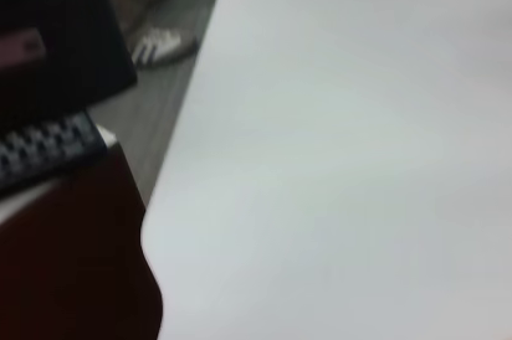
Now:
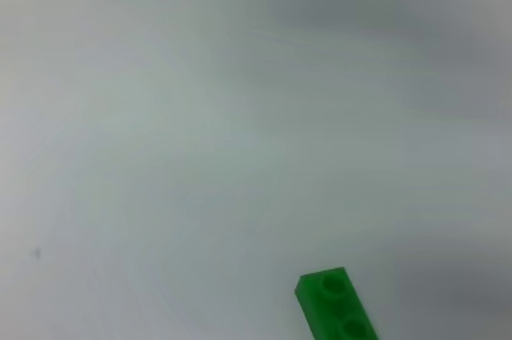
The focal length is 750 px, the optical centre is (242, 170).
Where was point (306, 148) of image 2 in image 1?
out of view
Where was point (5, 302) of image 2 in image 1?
[312, 307]
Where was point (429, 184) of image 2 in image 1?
out of view
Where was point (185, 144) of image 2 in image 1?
[427, 184]
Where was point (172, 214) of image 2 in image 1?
[424, 236]
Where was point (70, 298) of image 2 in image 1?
[357, 301]
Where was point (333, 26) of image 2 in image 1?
out of view
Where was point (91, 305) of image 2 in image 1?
[373, 305]
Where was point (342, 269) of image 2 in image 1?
out of view
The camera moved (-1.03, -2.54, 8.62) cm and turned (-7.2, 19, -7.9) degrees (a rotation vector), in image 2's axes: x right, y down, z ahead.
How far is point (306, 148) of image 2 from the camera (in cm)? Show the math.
Same point in image 1: out of view, so can't triangulate
Depth ≈ 28.2 cm
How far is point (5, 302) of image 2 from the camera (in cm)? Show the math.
Same point in image 1: (312, 307)
Lens distortion: small
With the camera's turn undone = (312, 307) rotated by (7.2, -19, 7.9) degrees = (47, 204)
Shift in y = 204 - 302 = -98 px
Pixels from centre = 204 - 170 = 34 px
Depth = (focal length * move down - pixels from centre * move ahead) / shift = (750 * (-2.54) - 34 * 8.62) / (-98) = (-1905 - 293.08) / (-98) = -2198.08 / (-98) = 22.4 cm
